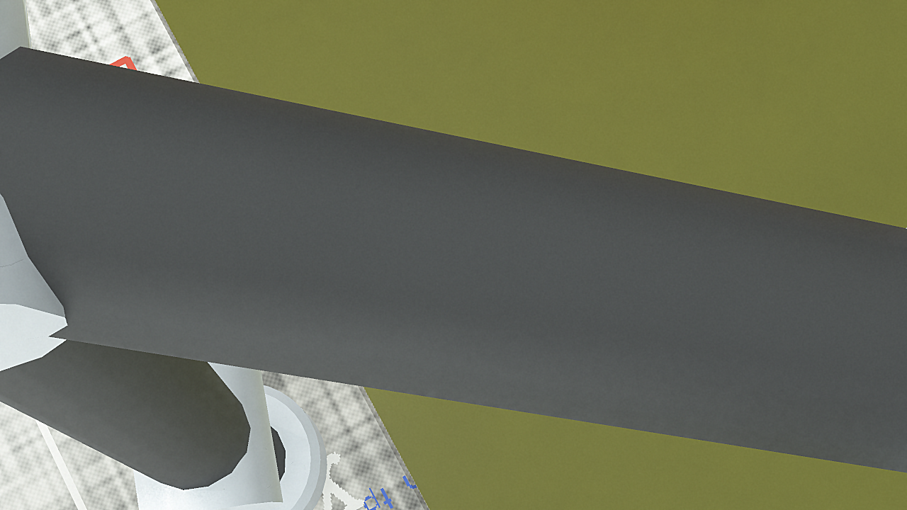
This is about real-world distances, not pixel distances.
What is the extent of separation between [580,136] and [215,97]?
1391 mm

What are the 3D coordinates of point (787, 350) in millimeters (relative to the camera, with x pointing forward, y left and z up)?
(223, -54, -15)

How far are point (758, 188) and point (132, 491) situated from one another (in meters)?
1.038

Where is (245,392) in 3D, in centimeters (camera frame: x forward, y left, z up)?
(54.8, 8.2, -5.4)

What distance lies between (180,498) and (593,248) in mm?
348

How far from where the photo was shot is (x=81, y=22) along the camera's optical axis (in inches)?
28.97

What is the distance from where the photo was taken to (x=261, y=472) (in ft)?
1.777

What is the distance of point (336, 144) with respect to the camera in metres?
0.212

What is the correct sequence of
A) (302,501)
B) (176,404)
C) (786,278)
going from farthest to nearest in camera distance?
(302,501) → (176,404) → (786,278)

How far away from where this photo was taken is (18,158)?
19.5 cm

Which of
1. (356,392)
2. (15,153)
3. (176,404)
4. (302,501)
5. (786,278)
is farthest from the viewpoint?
(356,392)

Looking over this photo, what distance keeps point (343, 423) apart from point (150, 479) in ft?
0.526

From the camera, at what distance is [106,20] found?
0.736m

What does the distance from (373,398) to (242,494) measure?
99.4cm

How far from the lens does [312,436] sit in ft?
2.127

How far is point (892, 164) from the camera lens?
5.149 feet

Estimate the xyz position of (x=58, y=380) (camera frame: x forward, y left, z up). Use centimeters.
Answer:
(29.3, 8.3, -2.6)

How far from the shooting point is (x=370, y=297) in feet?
0.683

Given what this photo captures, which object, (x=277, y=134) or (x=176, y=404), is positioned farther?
(x=176, y=404)

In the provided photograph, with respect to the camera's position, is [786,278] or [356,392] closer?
[786,278]

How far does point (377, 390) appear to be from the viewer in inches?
60.04

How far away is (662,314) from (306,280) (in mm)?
56

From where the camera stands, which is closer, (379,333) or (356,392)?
(379,333)
